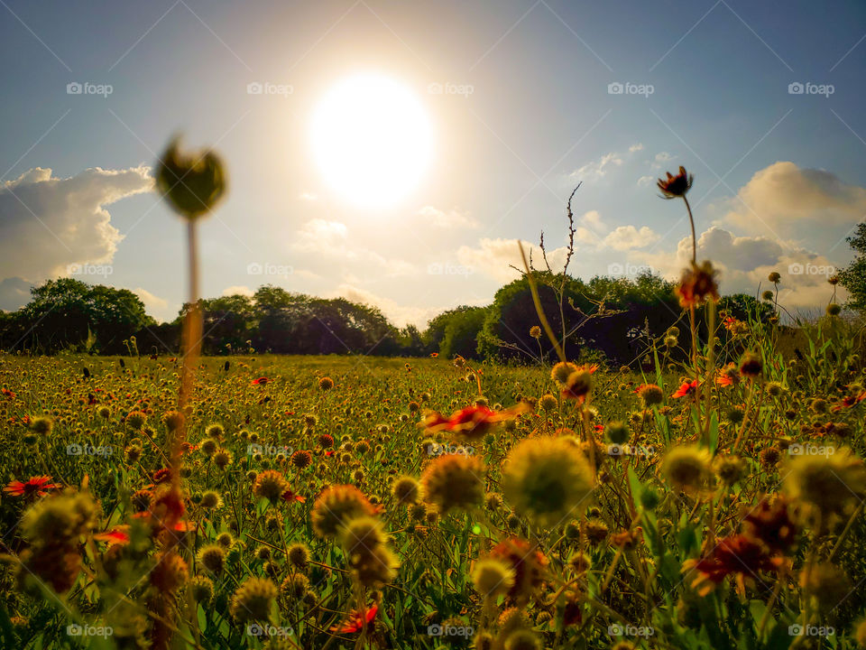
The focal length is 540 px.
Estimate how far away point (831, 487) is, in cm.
17.0
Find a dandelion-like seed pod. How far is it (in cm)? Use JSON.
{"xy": [548, 479], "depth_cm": 16.1}
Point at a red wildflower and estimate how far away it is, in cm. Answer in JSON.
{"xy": [731, 562], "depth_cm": 20.6}
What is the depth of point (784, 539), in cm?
18.6
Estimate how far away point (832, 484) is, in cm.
17.1
